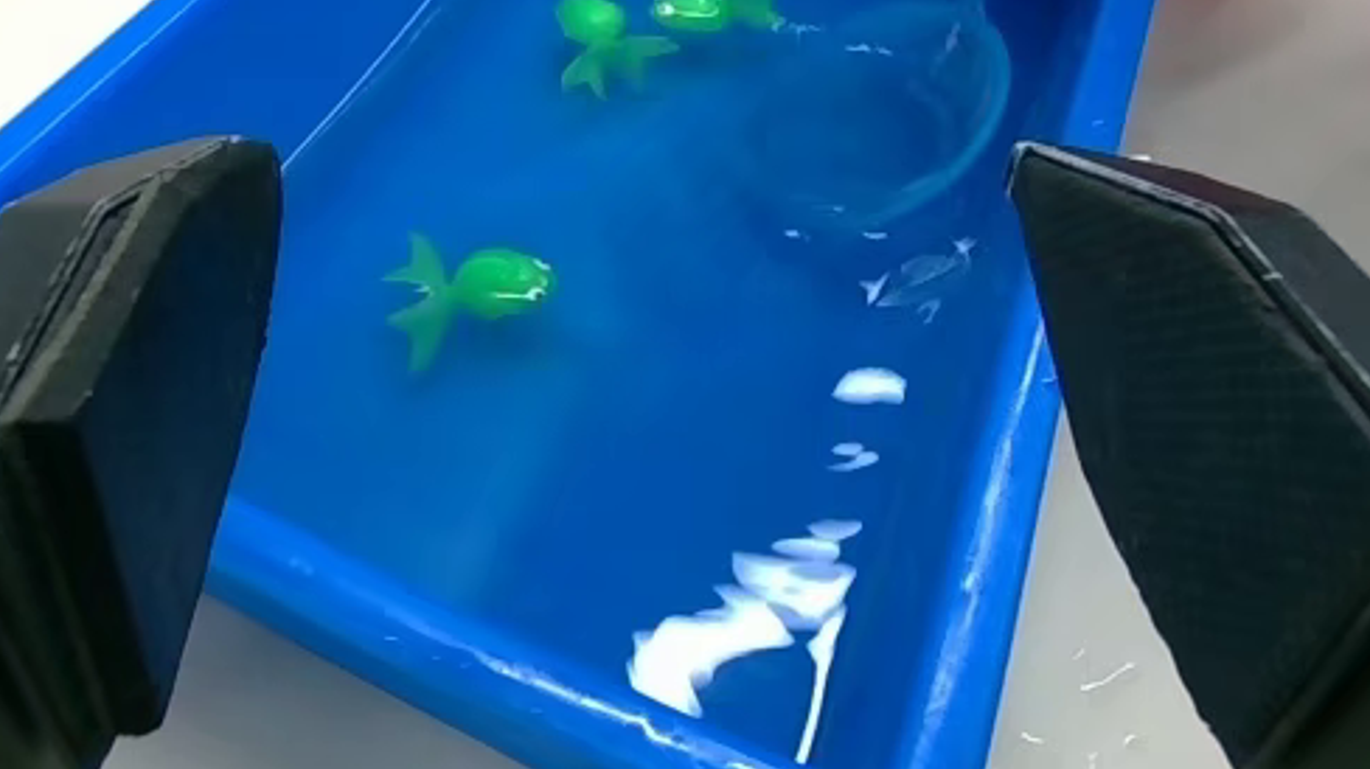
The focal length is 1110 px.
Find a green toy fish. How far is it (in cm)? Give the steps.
Position in the image: (703, 9)
Edge pixels: (652, 7), (772, 0)
Apparent span = √((772 - 652)² + (7 - 0)²) = 120 px
Actual span ≈ 3.6 cm
Distance from the camera = focal length × actual span / apparent span = 1110 × 3.6 / 120 = 33.3 cm
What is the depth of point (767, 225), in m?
0.269
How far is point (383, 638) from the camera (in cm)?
14.5
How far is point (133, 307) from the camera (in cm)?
6.4
